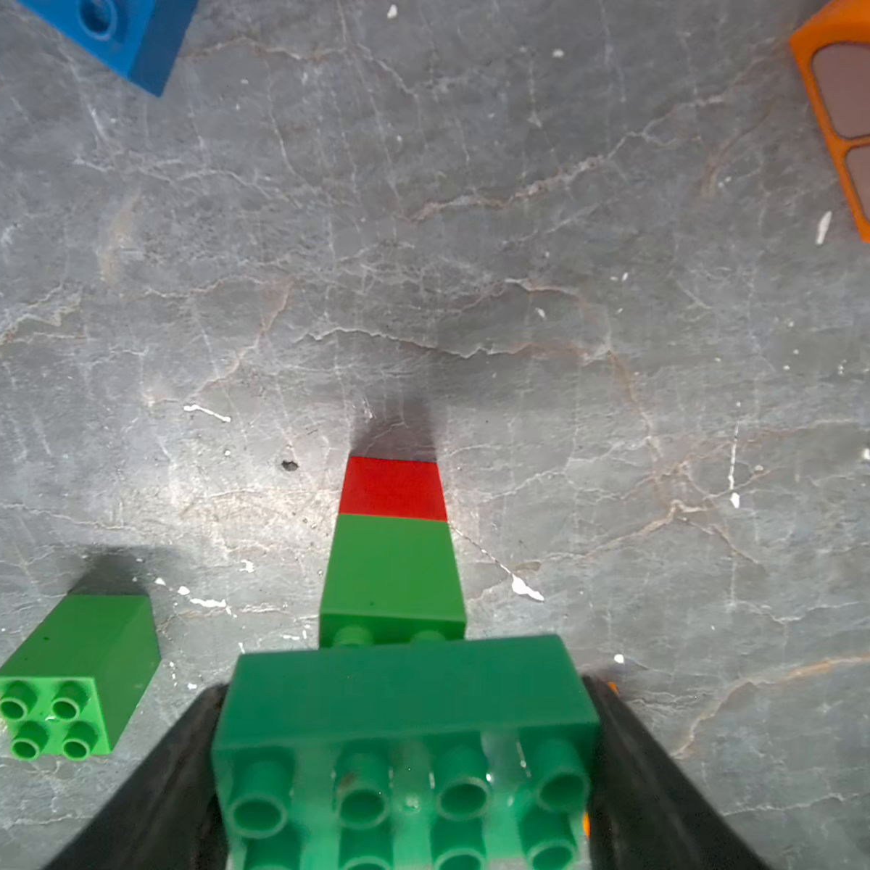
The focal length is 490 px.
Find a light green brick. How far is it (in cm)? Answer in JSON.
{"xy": [393, 572], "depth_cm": 11.9}
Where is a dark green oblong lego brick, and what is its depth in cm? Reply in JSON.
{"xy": [407, 752], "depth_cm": 7.7}
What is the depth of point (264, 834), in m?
0.07
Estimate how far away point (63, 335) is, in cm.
15.6
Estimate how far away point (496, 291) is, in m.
0.16
